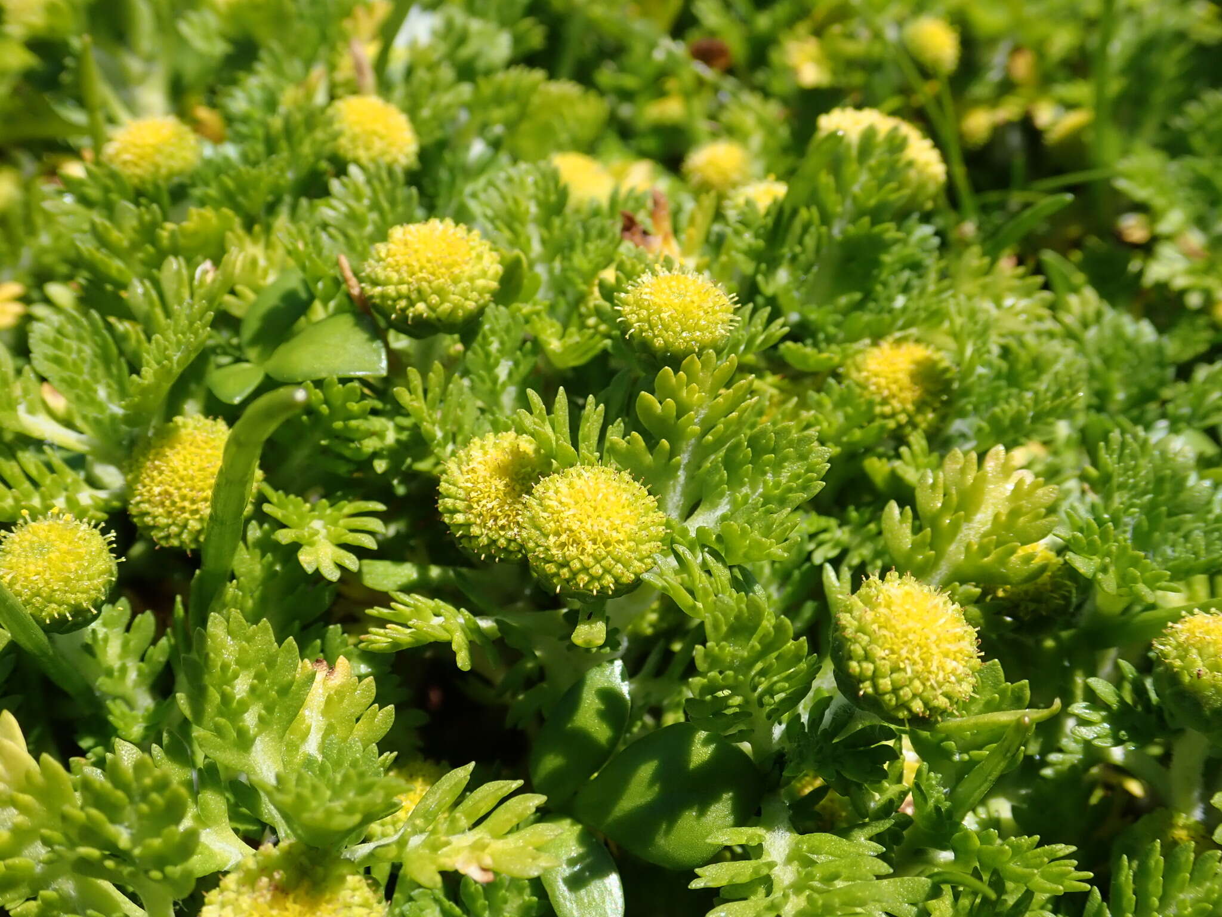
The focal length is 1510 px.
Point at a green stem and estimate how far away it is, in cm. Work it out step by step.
Location: (236, 493)
Endpoints: (192, 620), (275, 390)
Size in the image = √((275 - 192)² + (620 - 390)²) = 245 px
Physical size ≈ 1.4 cm
Distance from the camera = focal length · physical size / size in the image = 1510 · 1.4 / 245 = 8.6 cm
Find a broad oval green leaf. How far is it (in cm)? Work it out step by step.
Location: (672, 796)
Endpoints: (577, 816), (758, 777)
Size in the image = √((758 - 577)² + (816 - 777)²) = 185 px
Physical size ≈ 1.1 cm
Distance from the camera = focal length · physical size / size in the image = 1510 · 1.1 / 185 = 9.0 cm
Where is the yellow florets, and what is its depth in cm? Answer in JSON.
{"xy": [904, 651], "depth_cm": 8.1}
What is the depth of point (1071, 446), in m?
0.11
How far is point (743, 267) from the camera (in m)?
0.10
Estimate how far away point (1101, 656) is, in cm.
9.8
